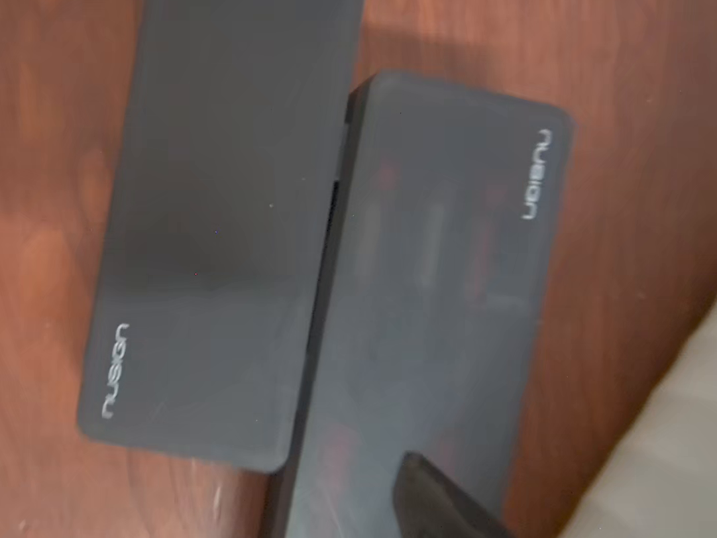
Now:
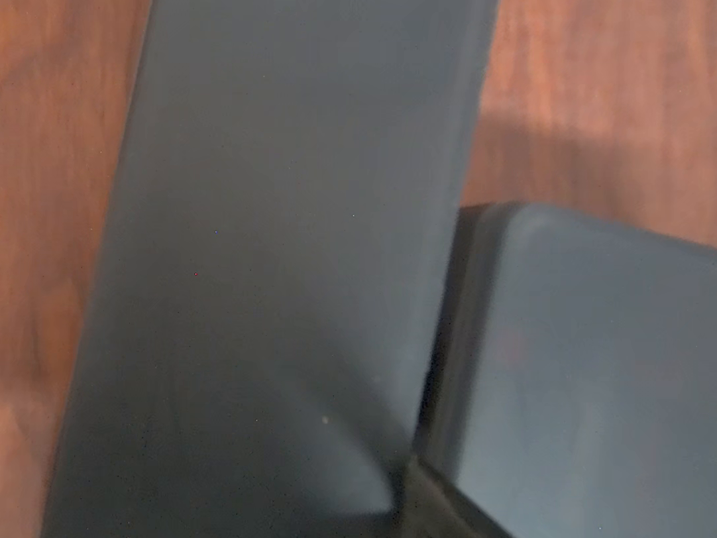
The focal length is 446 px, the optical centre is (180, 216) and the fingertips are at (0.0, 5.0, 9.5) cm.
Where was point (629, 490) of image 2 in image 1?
[458, 256]
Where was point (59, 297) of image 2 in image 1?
[93, 158]
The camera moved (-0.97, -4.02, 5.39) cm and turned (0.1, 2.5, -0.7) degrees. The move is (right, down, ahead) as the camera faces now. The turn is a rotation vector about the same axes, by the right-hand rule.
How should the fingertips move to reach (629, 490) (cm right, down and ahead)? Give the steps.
Match in image 1: (458, 256)
Lens distortion: small
With the camera's turn undone = (458, 256) rotated by (-0.1, -2.5, 0.7) degrees = (431, 259)
Parallax in y = 259 - 490 = -231 px
Pixels from centre = 259 - 216 = 43 px
Depth = (focal length * move down - pixels from centre * move ahead) / parallax = (446 * (-4.02) - 43 * 5.39) / (-231) = (-1792.92 - 231.77) / (-231) = -2024.69 / (-231) = 8.8 cm
Right of the camera ~ 9.0 cm
Down from the camera ~ 5.0 cm
From the fingertips = (right, down, depth) - fingertips = (9.0, 5.0, 8.8) - (0.0, 5.0, 9.5) = (9.0, 0.0, -0.7) cm
Between the fingers? no
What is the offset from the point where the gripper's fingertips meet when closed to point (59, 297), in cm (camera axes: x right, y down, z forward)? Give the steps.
Match in image 1: (93, 158)
Lens distortion: small
With the camera's turn undone = (93, 158) rotated by (-0.1, -2.5, 0.7) degrees = (73, 157)
Parallax in y = 157 - 297 = -140 px
Pixels from centre = 157 - 216 = -59 px
Depth = (focal length * move down - pixels from centre * move ahead) / parallax = (446 * (-4.02) - (-59) * 5.39) / (-140) = (-1792.92 - (-318.01)) / (-140) = -1474.91 / (-140) = 10.5 cm
Right of the camera = (x - centre x) * depth / focal length = (59 - 180) * 10.5 / 446 = -2.8 cm
Down from the camera = (y - centre y) * depth / focal length = (297 - 216) * 10.5 / 446 = 1.9 cm
From the fingertips = (right, down, depth) - fingertips = (-2.8, 1.9, 10.5) - (0.0, 5.0, 9.5) = (-2.8, -3.1, 1.0) cm
Between the fingers? no
